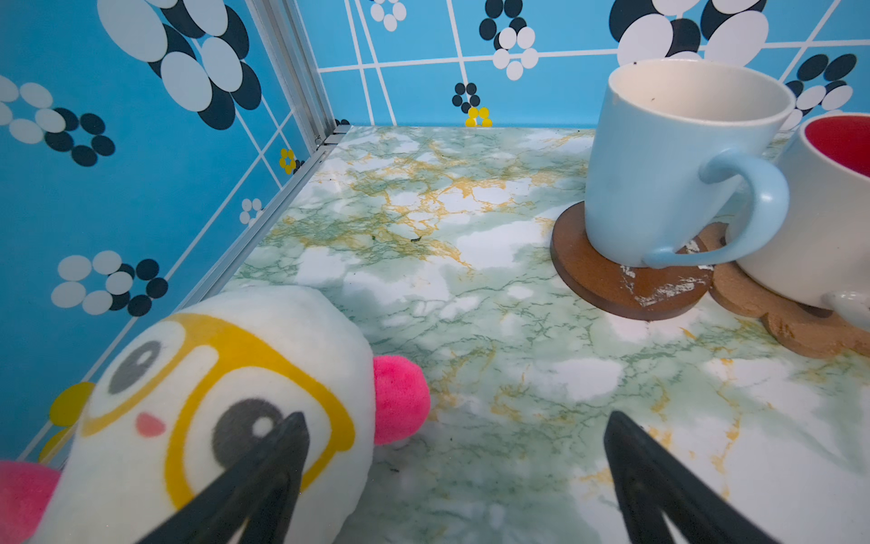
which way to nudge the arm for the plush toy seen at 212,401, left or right Left for the plush toy seen at 212,401.
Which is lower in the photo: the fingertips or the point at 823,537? The point at 823,537 is lower in the photo.
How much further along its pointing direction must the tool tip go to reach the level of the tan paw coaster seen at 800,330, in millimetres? Estimated 87 millimetres.
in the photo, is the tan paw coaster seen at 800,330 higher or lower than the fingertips In the photo, the tan paw coaster seen at 800,330 appears higher than the fingertips.
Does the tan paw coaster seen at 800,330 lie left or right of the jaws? right
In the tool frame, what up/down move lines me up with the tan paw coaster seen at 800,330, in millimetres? It's 37 millimetres down in the gripper's frame.
